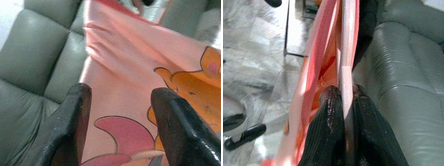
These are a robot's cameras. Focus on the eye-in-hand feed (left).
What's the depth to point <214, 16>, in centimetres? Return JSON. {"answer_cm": 88.9}
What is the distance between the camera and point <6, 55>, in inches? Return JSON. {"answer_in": 36.9}
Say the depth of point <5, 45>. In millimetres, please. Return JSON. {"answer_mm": 953}
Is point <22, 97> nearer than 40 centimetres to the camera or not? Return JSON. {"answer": false}
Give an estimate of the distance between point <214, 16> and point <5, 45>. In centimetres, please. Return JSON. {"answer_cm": 130.7}
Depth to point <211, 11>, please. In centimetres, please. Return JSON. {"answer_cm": 90.8}
